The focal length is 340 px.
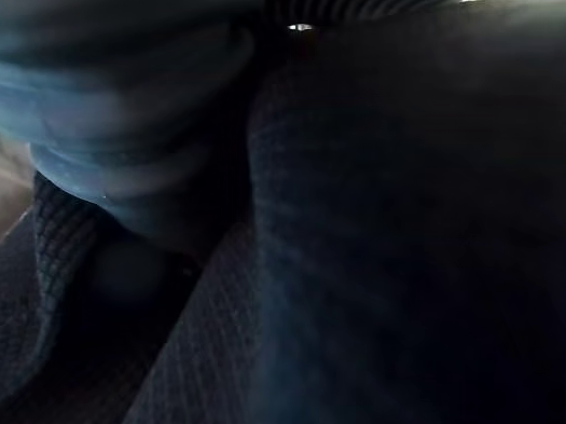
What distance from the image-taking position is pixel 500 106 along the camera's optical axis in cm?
3.8

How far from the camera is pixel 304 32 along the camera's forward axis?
0.064 m

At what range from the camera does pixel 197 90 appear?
58 mm

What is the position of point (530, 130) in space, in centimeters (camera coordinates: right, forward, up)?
(2.5, 3.6, 0.8)

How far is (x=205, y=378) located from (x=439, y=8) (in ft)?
0.198

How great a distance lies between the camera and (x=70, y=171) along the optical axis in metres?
0.063

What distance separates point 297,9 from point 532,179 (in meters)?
0.054

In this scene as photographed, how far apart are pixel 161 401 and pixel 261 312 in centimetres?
2.0

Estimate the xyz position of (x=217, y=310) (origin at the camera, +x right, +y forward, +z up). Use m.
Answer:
(-0.010, 0.052, -0.015)

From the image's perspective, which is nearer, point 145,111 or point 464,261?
point 464,261

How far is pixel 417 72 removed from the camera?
1.80 inches

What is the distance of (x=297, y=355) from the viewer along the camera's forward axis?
0.118 ft

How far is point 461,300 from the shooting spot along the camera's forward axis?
0.032 metres

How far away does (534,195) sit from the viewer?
0.033 m

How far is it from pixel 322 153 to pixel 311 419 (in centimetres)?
3.2

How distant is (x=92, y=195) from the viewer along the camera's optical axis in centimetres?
6.3

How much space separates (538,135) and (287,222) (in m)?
0.028

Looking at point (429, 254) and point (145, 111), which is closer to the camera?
point (429, 254)

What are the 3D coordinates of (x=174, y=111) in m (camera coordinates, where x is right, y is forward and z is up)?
(-0.018, 0.058, 0.017)

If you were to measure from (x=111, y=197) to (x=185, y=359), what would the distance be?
3.3cm
